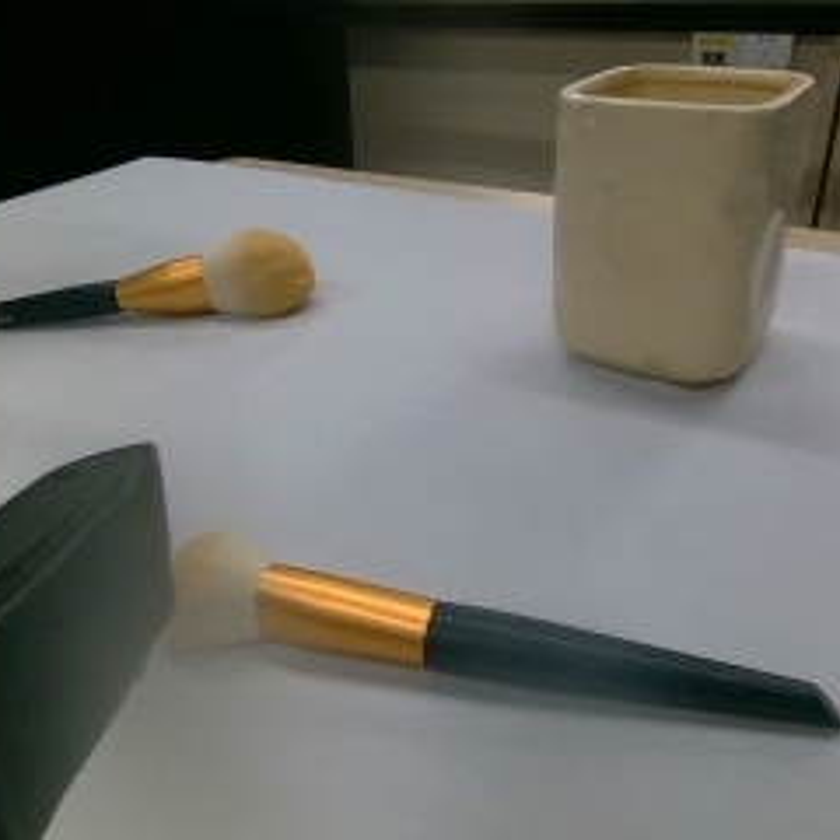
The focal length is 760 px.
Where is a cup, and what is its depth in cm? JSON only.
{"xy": [684, 138], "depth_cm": 25.5}
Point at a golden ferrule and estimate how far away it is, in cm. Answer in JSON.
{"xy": [330, 614], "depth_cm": 19.4}
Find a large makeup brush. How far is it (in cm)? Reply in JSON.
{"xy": [250, 596], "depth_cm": 19.8}
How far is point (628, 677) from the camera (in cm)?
18.2
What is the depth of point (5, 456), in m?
0.29
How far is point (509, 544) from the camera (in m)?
0.23
